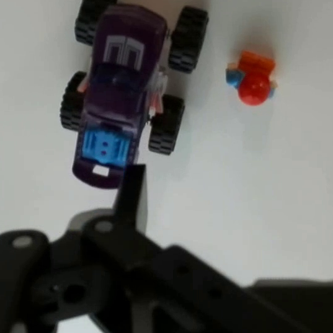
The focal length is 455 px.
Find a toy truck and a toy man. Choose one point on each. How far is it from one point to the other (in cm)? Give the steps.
Toy truck: at (120, 88), depth: about 17.9 cm
Toy man: at (254, 80), depth: about 20.9 cm
Offset in the image plane: about 5.8 cm
Depth offset = 20.9 - 17.9 = 3.0 cm
Distance = sqrt(offset in the image plane^2 + depth offset^2) = sqrt(5.8^2 + 3.0^2) = 6.5 cm
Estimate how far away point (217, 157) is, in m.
0.238
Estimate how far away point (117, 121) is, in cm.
18.2
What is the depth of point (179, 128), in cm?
22.2
